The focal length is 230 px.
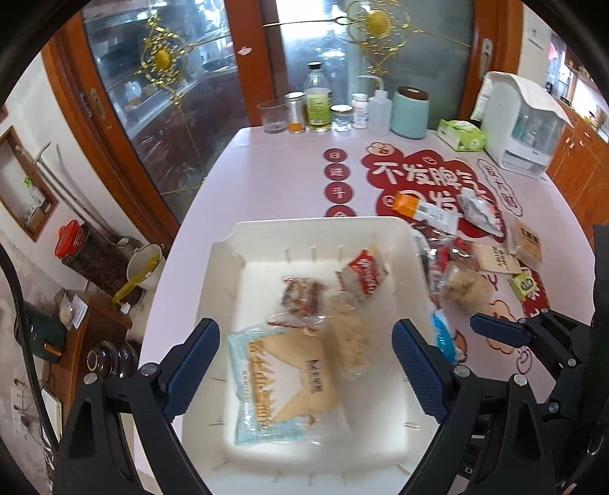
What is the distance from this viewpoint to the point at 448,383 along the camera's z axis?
6.2 cm

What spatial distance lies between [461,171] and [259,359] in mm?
598

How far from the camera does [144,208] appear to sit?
3.214 feet

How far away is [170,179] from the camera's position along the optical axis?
34.95 inches

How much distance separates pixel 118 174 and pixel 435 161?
1220 millimetres

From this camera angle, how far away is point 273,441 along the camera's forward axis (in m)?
0.196

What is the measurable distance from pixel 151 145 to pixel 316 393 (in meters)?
1.008

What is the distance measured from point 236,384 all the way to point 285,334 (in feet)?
0.276

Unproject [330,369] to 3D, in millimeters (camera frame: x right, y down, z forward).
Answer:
(33, 133, 257)

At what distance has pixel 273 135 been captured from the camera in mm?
592

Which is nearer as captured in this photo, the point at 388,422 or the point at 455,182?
the point at 388,422

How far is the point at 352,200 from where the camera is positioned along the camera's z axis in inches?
16.44

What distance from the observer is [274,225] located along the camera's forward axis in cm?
29.1

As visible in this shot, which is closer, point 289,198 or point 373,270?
point 373,270

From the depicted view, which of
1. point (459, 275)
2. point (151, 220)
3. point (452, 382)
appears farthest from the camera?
point (151, 220)

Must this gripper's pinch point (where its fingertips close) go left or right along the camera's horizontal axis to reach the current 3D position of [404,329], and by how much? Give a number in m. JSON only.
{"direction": "right", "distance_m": 0.048}

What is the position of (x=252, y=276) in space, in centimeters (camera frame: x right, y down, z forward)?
(-7.5, 2.8, 34.5)

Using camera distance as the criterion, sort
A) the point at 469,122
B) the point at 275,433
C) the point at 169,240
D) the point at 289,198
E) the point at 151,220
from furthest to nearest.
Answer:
the point at 169,240
the point at 151,220
the point at 469,122
the point at 289,198
the point at 275,433

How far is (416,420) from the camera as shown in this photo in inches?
7.46

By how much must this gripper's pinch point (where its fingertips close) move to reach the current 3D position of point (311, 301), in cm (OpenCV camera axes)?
(1.0, 1.8, 14.8)

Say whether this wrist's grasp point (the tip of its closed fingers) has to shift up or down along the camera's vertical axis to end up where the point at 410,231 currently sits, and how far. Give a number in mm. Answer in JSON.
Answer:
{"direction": "up", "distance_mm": 67}

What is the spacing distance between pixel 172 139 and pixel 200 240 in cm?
61.8

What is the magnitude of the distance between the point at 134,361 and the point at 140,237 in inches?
27.60

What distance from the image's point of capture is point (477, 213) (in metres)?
0.327

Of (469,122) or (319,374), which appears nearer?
(319,374)

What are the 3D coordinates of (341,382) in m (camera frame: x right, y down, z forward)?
(0.047, 0.149, 0.251)

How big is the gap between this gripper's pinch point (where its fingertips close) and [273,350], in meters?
0.145
